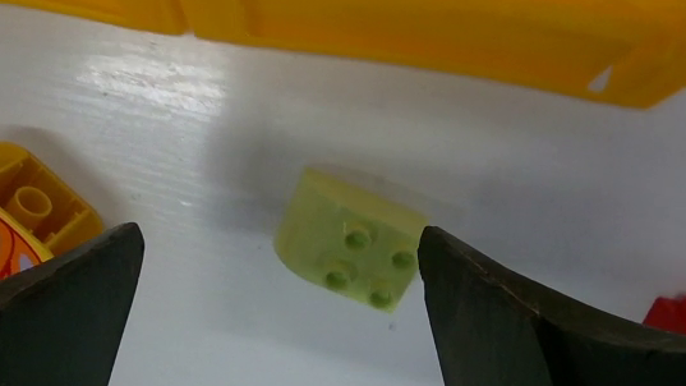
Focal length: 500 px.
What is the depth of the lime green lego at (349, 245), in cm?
16.8
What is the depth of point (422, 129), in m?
0.17
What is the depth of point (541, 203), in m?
0.17
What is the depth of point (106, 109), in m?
0.18
